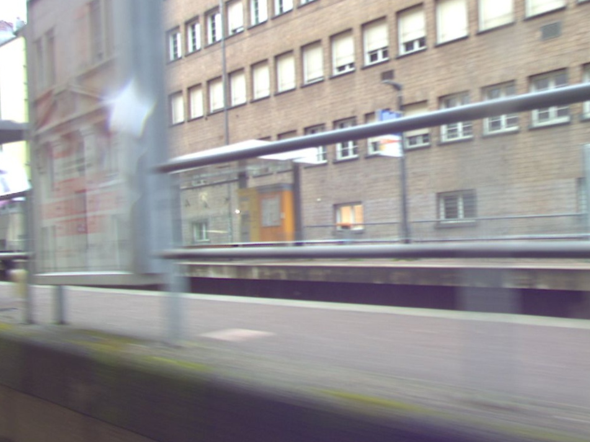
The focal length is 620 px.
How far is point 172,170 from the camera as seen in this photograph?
3.10m

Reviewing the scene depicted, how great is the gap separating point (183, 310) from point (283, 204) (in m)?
2.66

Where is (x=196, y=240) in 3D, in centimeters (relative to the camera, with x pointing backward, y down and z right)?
(-294, 9, -45)

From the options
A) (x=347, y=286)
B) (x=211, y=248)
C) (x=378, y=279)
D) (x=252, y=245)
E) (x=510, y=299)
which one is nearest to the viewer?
(x=252, y=245)

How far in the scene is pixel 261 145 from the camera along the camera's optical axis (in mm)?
2340

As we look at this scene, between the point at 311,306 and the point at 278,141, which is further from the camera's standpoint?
the point at 311,306

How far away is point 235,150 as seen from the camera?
2.70 metres

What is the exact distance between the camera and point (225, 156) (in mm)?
2771

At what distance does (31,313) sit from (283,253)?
3655mm

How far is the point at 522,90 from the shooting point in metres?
1.66

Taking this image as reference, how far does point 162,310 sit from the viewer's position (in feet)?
16.6

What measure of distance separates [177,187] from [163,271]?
0.45 m

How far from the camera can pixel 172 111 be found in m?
3.31

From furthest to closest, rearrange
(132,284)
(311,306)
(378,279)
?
1. (378,279)
2. (311,306)
3. (132,284)

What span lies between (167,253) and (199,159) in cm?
53

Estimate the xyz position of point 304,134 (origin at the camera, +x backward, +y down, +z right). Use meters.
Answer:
(-2.29, -0.31, 0.04)

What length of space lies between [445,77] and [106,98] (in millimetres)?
2174

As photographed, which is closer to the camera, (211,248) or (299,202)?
(299,202)

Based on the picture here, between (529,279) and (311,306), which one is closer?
(311,306)

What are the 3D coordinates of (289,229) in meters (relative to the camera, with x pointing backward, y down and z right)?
(-2.45, 0.03, -0.02)

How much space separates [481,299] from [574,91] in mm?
10174

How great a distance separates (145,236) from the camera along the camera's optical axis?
3.30 m

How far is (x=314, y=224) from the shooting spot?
7.74 feet
